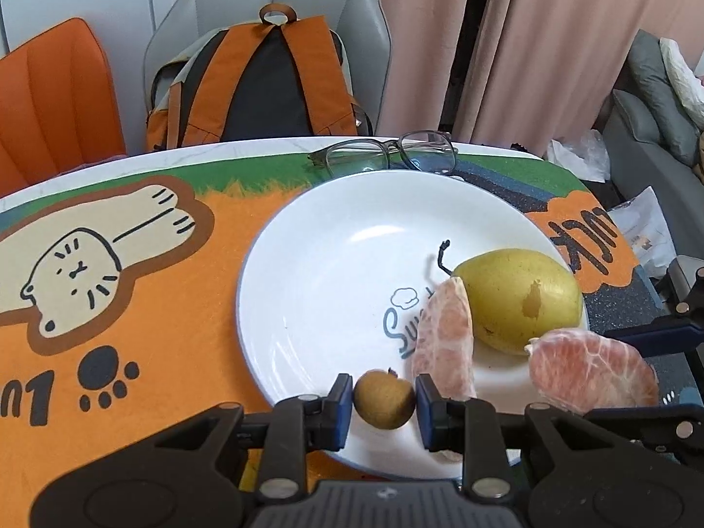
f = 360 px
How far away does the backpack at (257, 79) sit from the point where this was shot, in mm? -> 459 millimeters
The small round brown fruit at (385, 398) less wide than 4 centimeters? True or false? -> true
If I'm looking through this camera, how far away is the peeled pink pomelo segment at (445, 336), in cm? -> 18.0 centimeters
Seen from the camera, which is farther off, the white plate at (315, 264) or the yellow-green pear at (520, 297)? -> the white plate
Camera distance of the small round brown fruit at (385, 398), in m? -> 0.142 meters
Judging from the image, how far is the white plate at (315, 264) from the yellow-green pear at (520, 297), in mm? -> 124 millimeters
